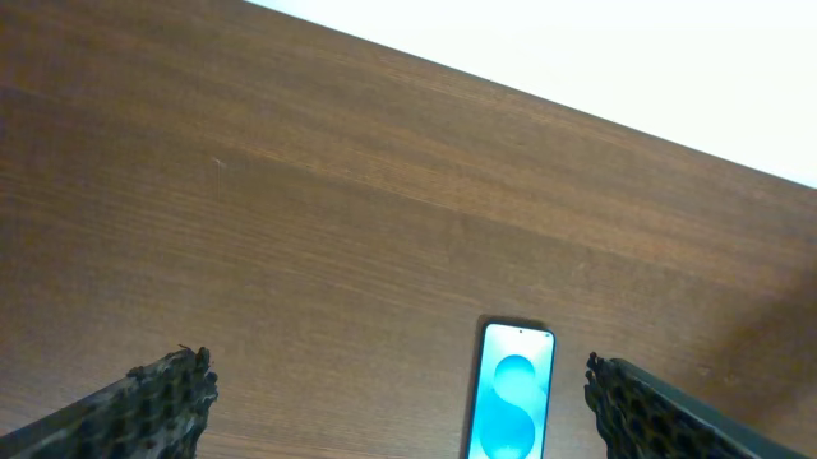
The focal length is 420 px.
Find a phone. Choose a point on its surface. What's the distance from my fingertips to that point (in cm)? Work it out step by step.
Where the fingertips would meet: pixel (405, 377), depth ≈ 9.5 cm
Phone: pixel (517, 348), depth ≈ 41.1 cm
Ahead = object depth - fingertip depth = 41.1 - 9.5 = 31.6 cm
Right of the fingertips ≈ 10.8 cm
Down from the fingertips ≈ 8.4 cm
Distance = √(ahead² + right² + down²) = √(31.6² + 10.8² + 8.4²) = 34.4 cm
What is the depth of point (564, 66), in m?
0.403
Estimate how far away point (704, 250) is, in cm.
47.7
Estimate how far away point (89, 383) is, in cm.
34.4
